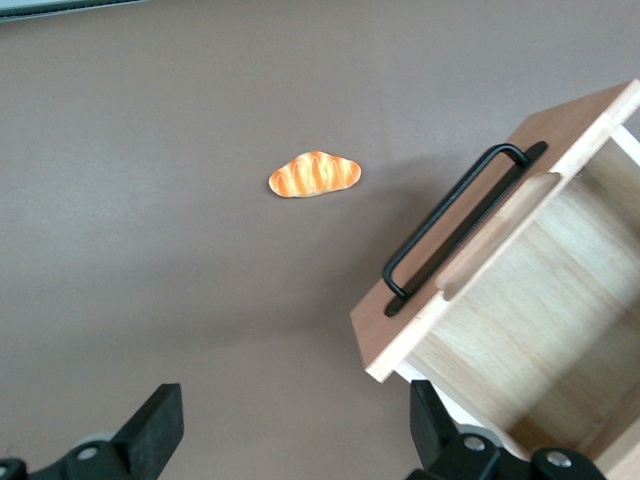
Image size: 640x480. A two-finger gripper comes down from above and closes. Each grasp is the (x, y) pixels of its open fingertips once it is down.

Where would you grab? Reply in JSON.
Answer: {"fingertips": [[308, 144], [320, 201]]}

